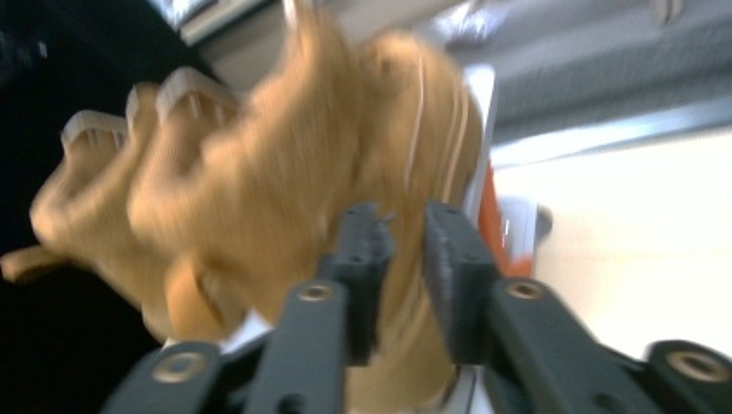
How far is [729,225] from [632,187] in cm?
7.5

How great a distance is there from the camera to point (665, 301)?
0.29 meters

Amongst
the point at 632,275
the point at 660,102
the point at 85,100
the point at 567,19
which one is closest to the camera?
the point at 632,275

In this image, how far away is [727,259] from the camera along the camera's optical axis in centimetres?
28.5

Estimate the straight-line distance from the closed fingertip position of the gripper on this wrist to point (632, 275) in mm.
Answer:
300

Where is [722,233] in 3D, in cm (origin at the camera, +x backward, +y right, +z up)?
(-29.7, 28.4, -2.1)

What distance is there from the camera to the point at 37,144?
3.444ft

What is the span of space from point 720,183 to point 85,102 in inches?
55.36

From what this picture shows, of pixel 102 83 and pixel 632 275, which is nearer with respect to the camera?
pixel 632 275

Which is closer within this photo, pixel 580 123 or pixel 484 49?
pixel 580 123

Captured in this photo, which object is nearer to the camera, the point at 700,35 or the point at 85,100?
the point at 700,35

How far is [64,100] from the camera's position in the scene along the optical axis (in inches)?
42.64

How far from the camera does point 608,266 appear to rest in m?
0.33

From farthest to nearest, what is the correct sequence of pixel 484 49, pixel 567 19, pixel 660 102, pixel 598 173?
1. pixel 484 49
2. pixel 567 19
3. pixel 660 102
4. pixel 598 173

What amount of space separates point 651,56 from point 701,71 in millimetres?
129

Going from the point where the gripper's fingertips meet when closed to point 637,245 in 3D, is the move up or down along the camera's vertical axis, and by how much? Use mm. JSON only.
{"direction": "down", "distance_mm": 27}

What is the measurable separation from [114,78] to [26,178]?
0.37 m

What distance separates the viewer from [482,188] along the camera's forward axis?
9.71 inches

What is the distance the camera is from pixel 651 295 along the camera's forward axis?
0.30 metres

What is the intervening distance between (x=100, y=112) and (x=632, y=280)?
4.404 ft

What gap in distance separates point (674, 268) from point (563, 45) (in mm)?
1157

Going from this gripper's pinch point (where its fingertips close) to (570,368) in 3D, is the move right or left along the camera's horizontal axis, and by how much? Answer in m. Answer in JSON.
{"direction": "right", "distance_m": 0.019}

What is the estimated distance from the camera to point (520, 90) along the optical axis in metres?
1.24

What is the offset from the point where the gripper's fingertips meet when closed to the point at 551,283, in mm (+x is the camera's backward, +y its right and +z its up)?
(-233, 163, -65)

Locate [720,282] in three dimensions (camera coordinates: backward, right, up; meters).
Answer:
(-0.280, 0.267, -0.057)

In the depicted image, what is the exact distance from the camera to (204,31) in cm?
131.8

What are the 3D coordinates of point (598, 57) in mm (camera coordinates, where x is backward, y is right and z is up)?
(-1117, 698, 448)
